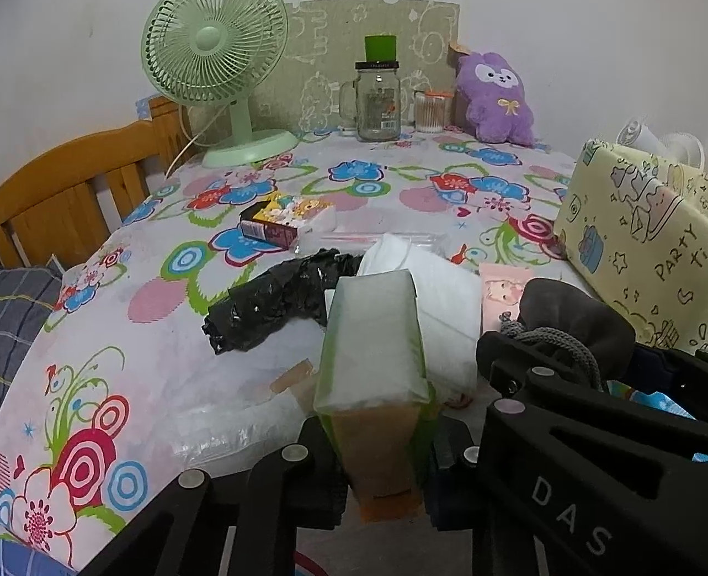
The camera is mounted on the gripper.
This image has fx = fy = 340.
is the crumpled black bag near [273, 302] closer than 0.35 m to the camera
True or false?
True
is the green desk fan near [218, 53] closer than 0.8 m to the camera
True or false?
True
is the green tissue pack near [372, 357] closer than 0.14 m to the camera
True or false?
True
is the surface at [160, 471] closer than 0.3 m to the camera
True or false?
True
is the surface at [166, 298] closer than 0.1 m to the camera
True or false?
False
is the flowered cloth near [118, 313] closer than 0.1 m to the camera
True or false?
False
